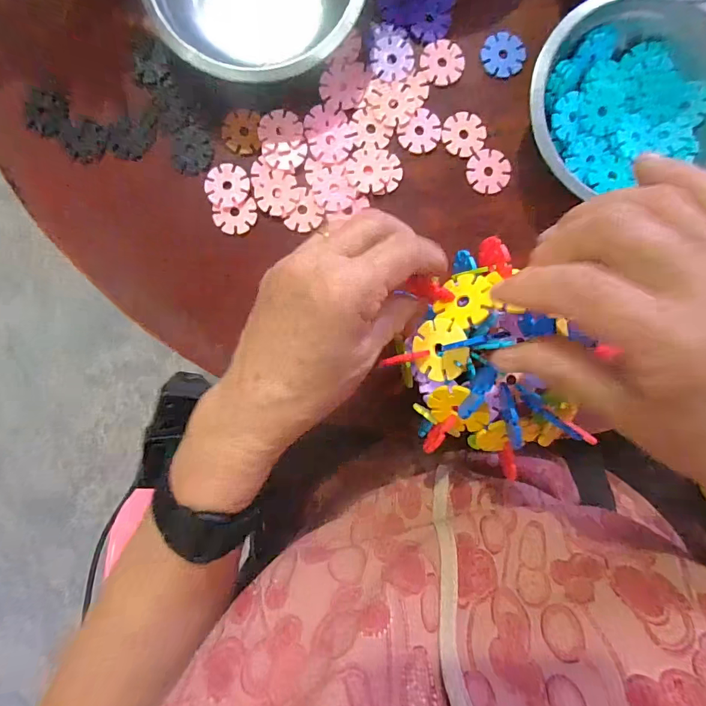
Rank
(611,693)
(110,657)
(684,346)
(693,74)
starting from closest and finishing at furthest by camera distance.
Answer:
(684,346) → (611,693) → (110,657) → (693,74)

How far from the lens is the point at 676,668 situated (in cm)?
17.3

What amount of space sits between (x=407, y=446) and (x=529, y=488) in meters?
0.097

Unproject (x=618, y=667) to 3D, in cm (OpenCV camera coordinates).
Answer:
(10.5, 12.3, 17.6)

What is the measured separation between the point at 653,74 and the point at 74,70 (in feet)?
1.353

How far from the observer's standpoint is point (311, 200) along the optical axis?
1.008 ft

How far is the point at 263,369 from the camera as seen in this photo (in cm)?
19.4

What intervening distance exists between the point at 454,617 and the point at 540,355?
12.2cm

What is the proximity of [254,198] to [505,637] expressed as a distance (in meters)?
0.296

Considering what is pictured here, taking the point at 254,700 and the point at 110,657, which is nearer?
the point at 254,700

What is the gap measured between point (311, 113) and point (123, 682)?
0.349 m

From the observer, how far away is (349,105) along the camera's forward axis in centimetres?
30.1

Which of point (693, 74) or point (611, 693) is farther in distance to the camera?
point (693, 74)

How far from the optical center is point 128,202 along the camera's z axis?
0.307m

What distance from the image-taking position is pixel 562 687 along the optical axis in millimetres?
173

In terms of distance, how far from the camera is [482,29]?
0.983 ft

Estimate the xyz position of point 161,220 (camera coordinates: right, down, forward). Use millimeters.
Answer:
(-140, -98, 308)

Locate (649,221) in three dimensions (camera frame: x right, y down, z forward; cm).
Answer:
(10.2, -4.6, 14.4)

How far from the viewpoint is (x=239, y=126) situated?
0.303m

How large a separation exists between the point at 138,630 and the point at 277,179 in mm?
279

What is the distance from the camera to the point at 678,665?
0.568 ft

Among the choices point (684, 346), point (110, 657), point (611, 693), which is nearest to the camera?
point (684, 346)

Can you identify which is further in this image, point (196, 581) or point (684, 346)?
point (196, 581)
